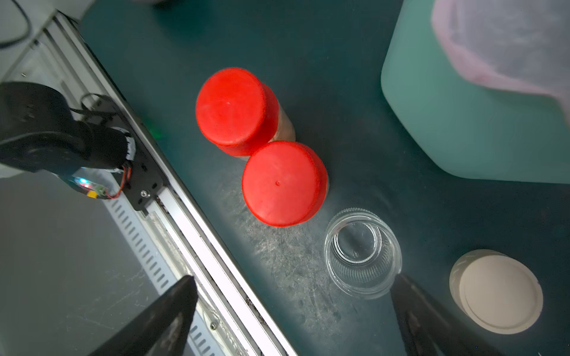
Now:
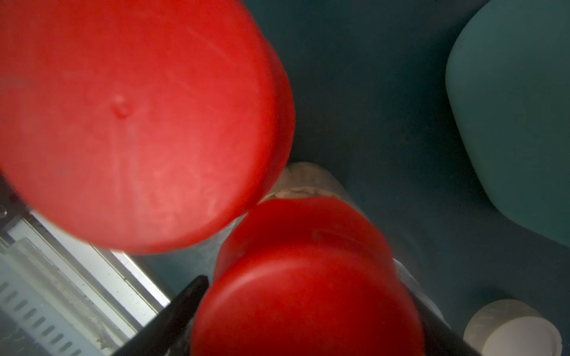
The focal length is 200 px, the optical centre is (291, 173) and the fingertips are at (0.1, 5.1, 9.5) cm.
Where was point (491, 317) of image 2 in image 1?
[464, 261]
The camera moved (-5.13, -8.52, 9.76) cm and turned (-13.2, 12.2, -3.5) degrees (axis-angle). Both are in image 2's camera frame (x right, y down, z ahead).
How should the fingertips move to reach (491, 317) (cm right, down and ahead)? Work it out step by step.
In image 1: (464, 261)
Lens distortion: small
Without the rotation = (464, 261) rotated by (13.2, -12.2, 3.5) degrees = (389, 210)
Parallax in y = 210 - 317 = -107 px
Pixels from centre = 210 - 173 = 37 px
Depth = (focal length * move down - pixels from centre * move ahead) / parallax = (200 * (-8.52) - 37 * 9.76) / (-107) = (-1704 - 361.12) / (-107) = -2065.12 / (-107) = 19.3 cm
Right of the camera ~ 19.2 cm
Down from the camera ~ 13.1 cm
Offset = (right, down, depth) - fingertips = (19.2, 13.1, 19.3) - (0.1, 5.1, 9.5) = (19.1, 8.0, 9.8) cm
Would the fingertips close on that exact spot? no
